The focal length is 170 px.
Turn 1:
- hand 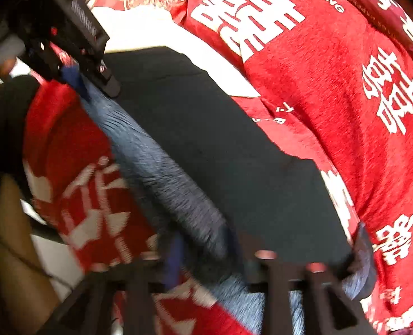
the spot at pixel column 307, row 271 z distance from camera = 5.8 cm
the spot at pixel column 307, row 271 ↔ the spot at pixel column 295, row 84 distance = 51.0 cm
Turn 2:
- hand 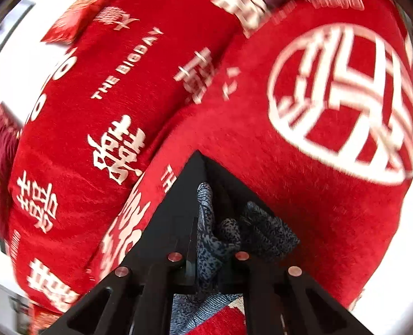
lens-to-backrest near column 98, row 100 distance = 42.2 cm
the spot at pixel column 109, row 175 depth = 46.5 cm
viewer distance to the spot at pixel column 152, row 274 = 6.3 cm
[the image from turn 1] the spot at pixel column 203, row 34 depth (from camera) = 50.6 cm
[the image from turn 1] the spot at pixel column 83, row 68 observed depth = 10.0 cm
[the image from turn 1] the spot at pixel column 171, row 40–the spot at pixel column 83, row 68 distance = 39.7 cm
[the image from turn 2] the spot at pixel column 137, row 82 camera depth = 43.3 cm
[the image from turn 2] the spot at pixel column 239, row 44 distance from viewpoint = 45.1 cm
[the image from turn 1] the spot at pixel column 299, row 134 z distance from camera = 41.0 cm
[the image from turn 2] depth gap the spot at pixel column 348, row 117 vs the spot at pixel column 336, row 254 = 4.0 cm
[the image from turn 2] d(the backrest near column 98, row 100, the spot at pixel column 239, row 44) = 46.7 cm
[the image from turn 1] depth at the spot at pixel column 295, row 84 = 41.7 cm
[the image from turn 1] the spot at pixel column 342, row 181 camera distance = 40.1 cm
